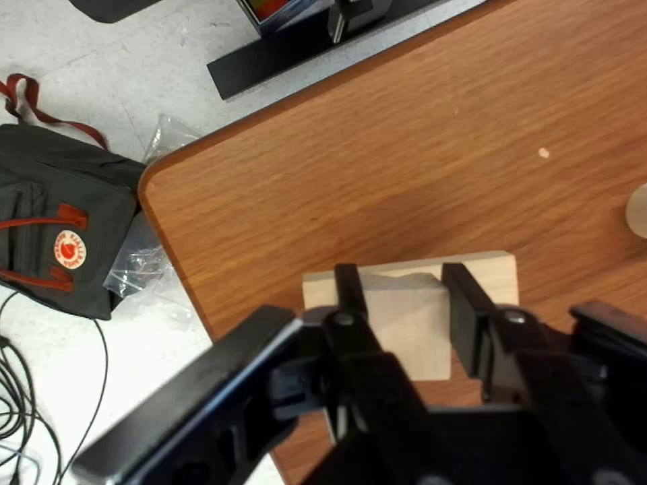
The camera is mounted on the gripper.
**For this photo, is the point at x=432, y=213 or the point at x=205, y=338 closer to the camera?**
the point at x=432, y=213

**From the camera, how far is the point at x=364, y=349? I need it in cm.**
~11.2 centimeters

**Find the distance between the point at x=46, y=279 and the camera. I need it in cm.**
~82.6 centimeters

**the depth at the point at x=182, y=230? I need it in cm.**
~24.9 centimeters

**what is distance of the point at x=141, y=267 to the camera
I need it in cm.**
~81.6 centimeters

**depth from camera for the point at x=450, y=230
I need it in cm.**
~25.8 centimeters

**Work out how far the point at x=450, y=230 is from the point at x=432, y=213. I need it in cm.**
~1.4 centimeters

